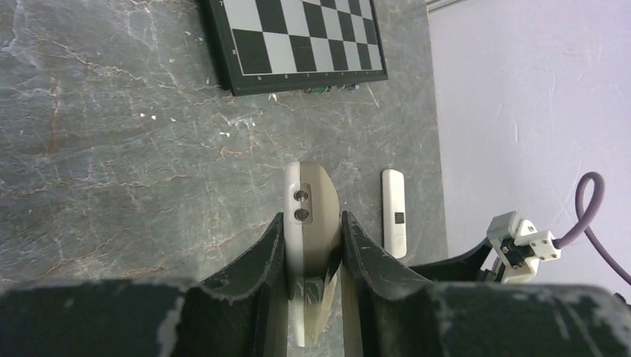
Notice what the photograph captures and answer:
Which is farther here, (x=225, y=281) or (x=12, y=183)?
(x=12, y=183)

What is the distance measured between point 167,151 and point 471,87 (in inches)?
30.11

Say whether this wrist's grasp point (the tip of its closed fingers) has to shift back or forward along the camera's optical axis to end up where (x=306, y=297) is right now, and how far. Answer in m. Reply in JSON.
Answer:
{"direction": "back", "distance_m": 0.032}

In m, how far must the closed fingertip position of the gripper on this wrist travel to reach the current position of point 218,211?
0.124

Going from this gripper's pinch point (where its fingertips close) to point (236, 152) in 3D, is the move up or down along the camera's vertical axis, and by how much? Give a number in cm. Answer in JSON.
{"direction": "up", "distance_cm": 4.1}

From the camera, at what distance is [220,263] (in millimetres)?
244

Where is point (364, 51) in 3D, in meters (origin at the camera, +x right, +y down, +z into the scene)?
(0.060, -0.172, 0.432)

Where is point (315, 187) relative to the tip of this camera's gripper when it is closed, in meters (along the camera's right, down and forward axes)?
(0.000, -0.016, -0.030)

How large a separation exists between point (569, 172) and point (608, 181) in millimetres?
64

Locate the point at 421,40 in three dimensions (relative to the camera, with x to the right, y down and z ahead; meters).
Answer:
(0.232, -0.320, 0.736)

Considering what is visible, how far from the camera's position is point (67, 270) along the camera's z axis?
16.7 centimetres

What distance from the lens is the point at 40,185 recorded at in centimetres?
16.1

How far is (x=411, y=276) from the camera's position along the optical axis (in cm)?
8.0

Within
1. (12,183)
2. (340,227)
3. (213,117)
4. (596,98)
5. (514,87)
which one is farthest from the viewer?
(514,87)

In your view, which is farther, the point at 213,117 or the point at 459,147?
the point at 459,147

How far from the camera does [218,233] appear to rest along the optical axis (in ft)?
0.803

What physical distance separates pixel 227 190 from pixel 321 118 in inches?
6.25

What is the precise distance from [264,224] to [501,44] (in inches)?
29.60

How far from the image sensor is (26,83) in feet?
0.523

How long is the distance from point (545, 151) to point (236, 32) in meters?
0.714

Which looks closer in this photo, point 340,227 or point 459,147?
point 340,227

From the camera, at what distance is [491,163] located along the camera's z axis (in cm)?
75.4

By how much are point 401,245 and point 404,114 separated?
249 mm

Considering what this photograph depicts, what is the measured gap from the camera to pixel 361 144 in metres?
0.448

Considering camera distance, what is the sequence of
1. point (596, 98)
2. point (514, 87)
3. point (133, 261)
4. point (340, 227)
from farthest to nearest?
point (514, 87) → point (596, 98) → point (133, 261) → point (340, 227)

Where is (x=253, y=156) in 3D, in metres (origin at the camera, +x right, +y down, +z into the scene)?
(-0.058, -0.020, 0.280)

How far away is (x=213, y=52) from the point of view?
0.254 metres
